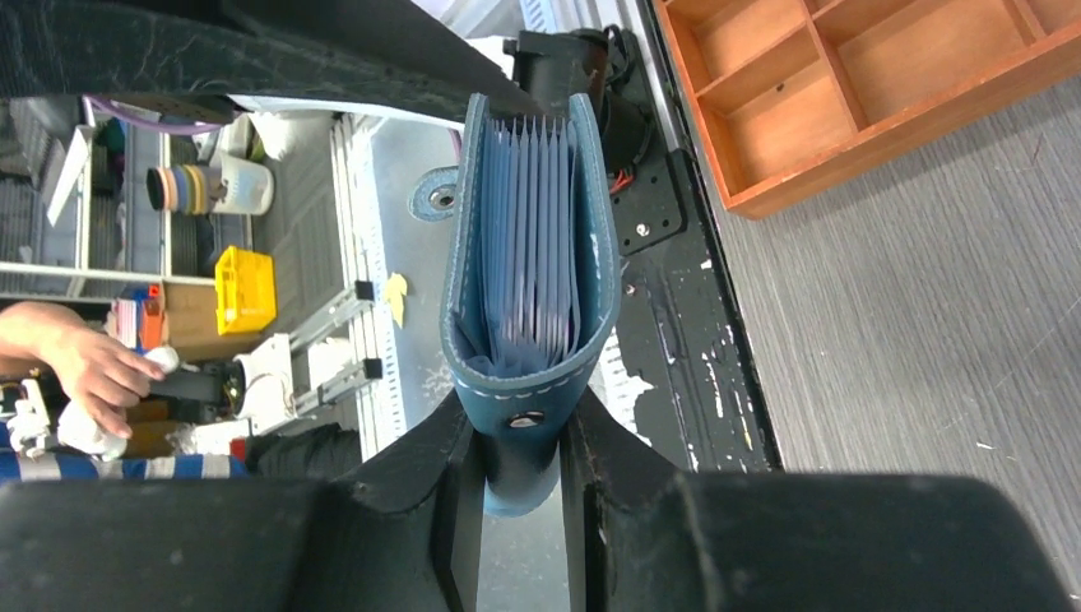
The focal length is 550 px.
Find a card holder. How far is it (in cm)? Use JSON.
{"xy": [530, 296], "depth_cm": 9.6}
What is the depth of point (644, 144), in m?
0.465
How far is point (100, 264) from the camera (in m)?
3.169
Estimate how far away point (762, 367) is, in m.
0.398
